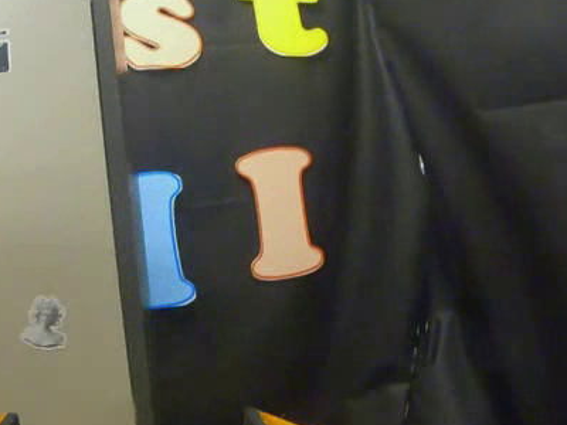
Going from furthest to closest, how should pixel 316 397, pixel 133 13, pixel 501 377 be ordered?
pixel 316 397, pixel 133 13, pixel 501 377

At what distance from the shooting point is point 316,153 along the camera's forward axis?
1042 mm

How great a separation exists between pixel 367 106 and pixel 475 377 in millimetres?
734

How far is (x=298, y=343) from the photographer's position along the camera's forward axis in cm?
102.2

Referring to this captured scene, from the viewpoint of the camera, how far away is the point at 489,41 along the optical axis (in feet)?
2.50

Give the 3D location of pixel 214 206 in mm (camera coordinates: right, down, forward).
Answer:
(-145, -15, 954)

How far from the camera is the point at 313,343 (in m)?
1.04

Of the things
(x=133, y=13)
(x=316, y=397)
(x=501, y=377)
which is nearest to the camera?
(x=501, y=377)

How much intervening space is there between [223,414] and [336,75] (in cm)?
94.6

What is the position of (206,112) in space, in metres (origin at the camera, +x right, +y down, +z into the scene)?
(-0.159, -0.247, 0.955)

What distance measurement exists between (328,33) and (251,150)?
41.8 centimetres

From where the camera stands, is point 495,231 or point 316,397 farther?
point 316,397

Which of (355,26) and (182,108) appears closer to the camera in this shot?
(182,108)

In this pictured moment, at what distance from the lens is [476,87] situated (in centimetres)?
81.1

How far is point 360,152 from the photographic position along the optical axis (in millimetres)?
1075

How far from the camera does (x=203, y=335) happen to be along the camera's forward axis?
3.081 ft

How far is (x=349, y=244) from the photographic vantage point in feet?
3.49

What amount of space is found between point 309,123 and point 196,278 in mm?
473

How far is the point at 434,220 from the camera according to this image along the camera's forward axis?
1002mm

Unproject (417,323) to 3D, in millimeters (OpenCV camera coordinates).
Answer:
(332, 283, 1018)

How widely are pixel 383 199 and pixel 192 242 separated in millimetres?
461

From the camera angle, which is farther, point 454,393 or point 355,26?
point 355,26

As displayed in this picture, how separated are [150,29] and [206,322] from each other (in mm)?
752
